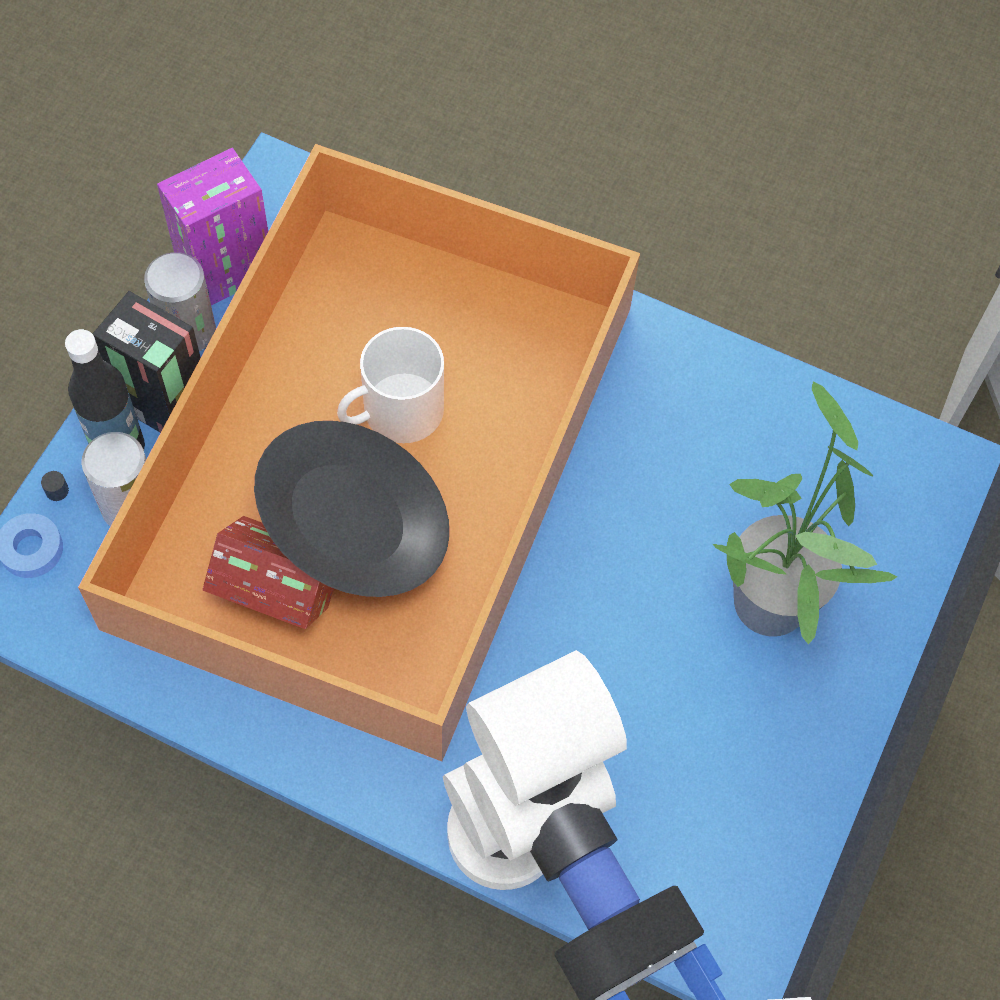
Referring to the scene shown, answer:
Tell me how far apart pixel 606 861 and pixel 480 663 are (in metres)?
0.486

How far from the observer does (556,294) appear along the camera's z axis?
209.1 cm

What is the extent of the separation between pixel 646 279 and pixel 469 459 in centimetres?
95.7

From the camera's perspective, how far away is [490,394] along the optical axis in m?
2.030

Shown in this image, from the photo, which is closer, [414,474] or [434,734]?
[434,734]

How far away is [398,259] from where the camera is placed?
6.910 feet

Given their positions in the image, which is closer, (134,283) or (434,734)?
(434,734)

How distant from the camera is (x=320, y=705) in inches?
72.02

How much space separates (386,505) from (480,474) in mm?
126

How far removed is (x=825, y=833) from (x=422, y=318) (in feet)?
2.462

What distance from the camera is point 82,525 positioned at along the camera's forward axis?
1947 mm

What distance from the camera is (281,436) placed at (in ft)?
6.189

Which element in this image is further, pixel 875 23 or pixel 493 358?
pixel 875 23

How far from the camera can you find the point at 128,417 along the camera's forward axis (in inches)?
74.94

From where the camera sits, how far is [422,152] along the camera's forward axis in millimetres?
2952

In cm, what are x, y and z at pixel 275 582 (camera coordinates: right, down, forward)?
(-23.5, 8.6, 183.3)

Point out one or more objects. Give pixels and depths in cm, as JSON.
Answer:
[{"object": "box", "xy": [263, 576], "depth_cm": 183.4}]

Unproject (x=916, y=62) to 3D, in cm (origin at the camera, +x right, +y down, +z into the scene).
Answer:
(72.9, -76.5, 306.4)
